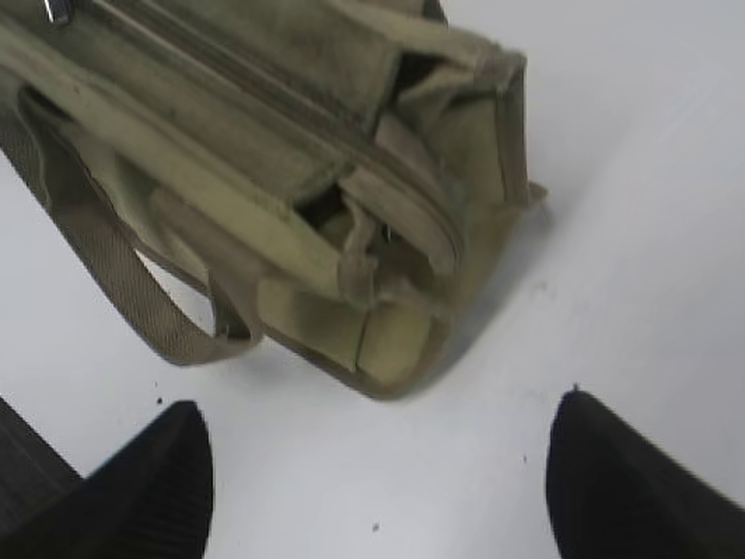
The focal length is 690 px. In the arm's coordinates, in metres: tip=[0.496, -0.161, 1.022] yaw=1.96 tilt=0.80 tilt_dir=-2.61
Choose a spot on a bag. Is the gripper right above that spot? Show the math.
Bag: at (287, 140)
Going straight down, the gripper lands at: (445, 532)
Error right in the image ≈ -0.046 m
Error up in the image ≈ 0.135 m
Image right, in the arm's axes = (cos(yaw), sin(yaw)) = (cos(1.96), sin(1.96)) = (-0.379, 0.925)
Image up, in the arm's axes = (-sin(yaw), cos(yaw)) = (-0.925, -0.379)
Move = error right * image right + error up * image up = -0.046 * (-0.379, 0.925) + 0.135 * (-0.925, -0.379) = (-0.107, -0.094) m
New position = tip + move = (0.496, -0.161) + (-0.107, -0.094) = (0.389, -0.255) m
Length of the move = sqrt((-0.107)^2 + (-0.094)^2) = 0.142 m
Lined up (within 0.02 m)? 0.142 >= 0.02, so no
